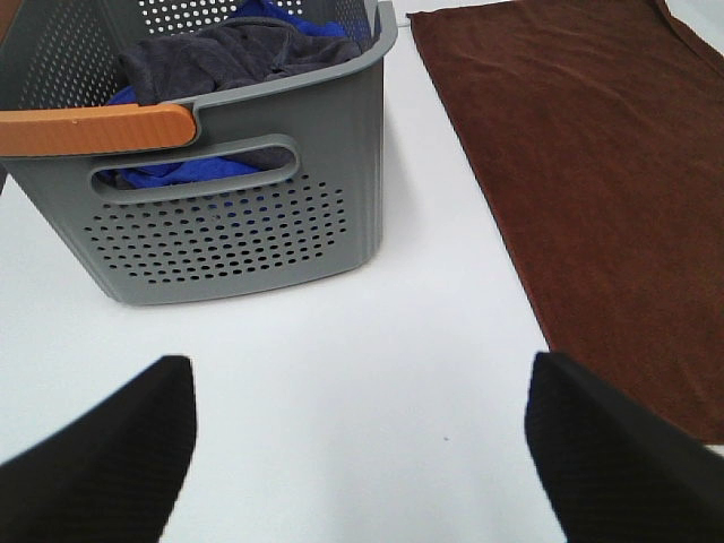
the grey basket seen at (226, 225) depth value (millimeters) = 374
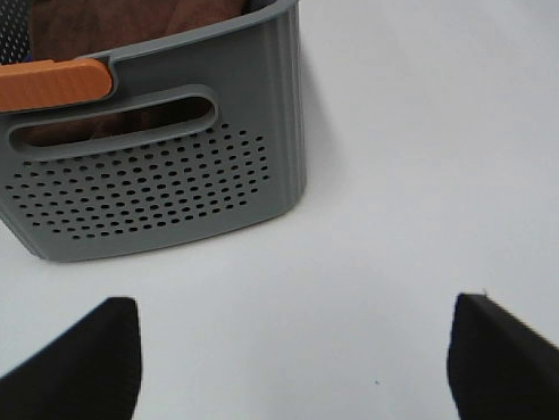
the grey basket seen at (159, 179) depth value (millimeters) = 380
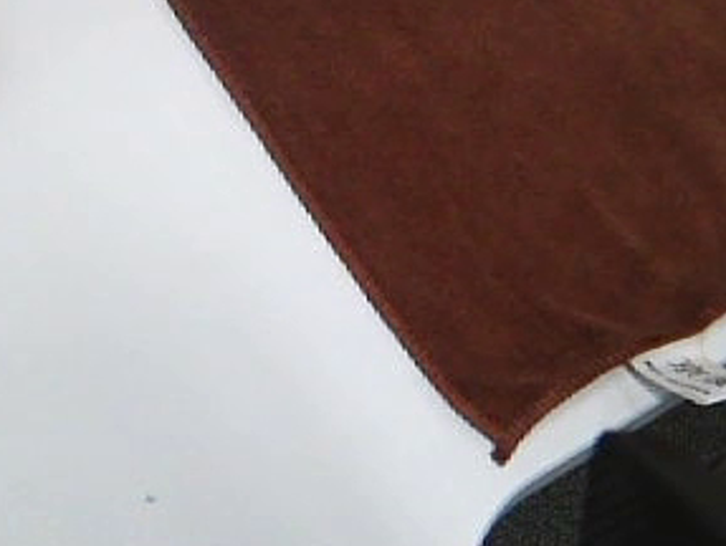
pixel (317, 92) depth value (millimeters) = 433
